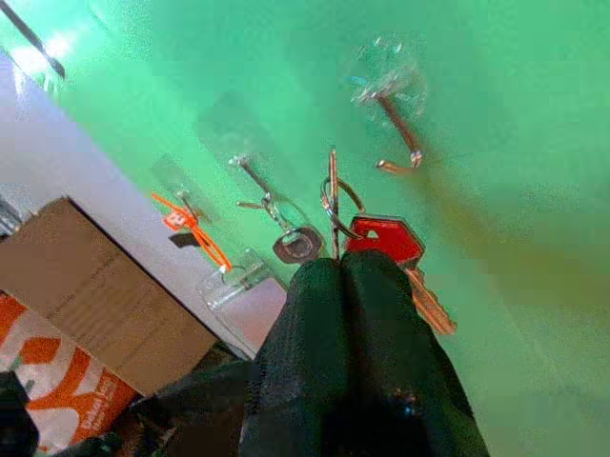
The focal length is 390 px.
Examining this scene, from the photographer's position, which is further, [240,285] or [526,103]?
[240,285]

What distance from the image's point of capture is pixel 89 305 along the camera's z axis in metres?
0.521

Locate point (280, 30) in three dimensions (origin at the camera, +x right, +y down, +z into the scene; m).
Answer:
(-0.008, -0.065, 0.130)

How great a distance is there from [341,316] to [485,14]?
78 millimetres

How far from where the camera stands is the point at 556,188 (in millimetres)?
108

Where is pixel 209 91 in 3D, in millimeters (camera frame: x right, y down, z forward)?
(-45, -62, 180)

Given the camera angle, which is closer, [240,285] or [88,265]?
[240,285]

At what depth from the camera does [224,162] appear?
0.215 m

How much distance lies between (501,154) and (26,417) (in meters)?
0.228

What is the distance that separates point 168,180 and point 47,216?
30.9 centimetres

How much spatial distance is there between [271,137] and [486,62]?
99 mm

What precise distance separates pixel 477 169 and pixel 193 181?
0.195m

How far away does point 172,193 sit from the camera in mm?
306

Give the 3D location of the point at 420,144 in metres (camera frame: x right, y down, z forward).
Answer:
(0.037, -0.025, 0.122)

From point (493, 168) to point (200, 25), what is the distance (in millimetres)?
122

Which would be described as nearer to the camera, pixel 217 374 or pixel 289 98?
pixel 289 98

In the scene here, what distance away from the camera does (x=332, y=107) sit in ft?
0.447

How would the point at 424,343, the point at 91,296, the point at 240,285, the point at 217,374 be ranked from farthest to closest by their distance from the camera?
the point at 91,296
the point at 240,285
the point at 217,374
the point at 424,343

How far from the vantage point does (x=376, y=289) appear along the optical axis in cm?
7.6

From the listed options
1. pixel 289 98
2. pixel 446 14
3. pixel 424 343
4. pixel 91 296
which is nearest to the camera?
pixel 424 343

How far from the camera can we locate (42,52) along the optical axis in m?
0.284

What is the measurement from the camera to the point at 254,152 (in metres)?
0.191

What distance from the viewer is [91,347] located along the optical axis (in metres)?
0.517
